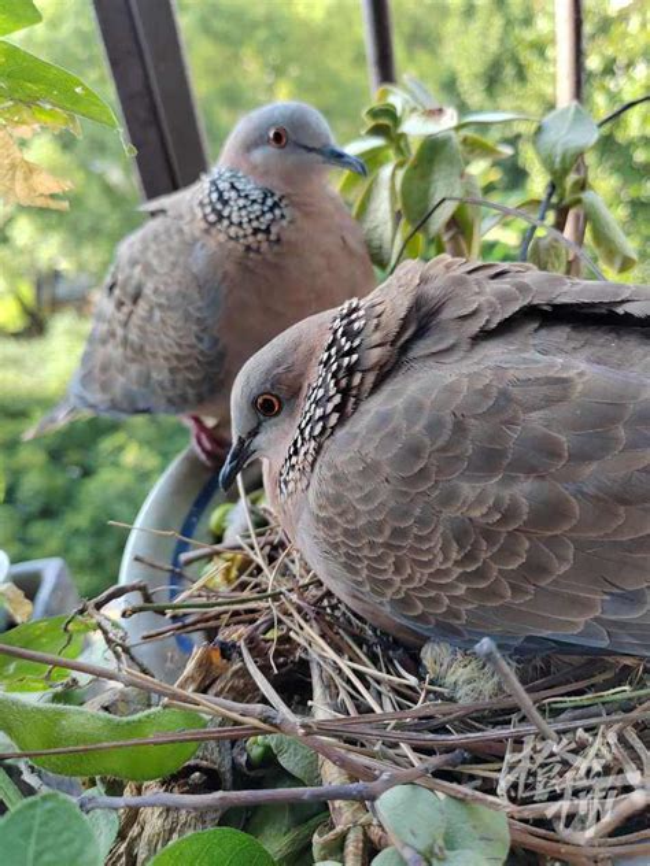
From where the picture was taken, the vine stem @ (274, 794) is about 47.9 cm away.
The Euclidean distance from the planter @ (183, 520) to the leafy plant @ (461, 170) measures 26.5 cm.
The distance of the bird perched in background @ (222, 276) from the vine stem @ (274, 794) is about 35.6 cm.
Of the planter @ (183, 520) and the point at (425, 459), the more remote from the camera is the planter @ (183, 520).
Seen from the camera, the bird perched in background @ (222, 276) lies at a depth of 74.7 cm.
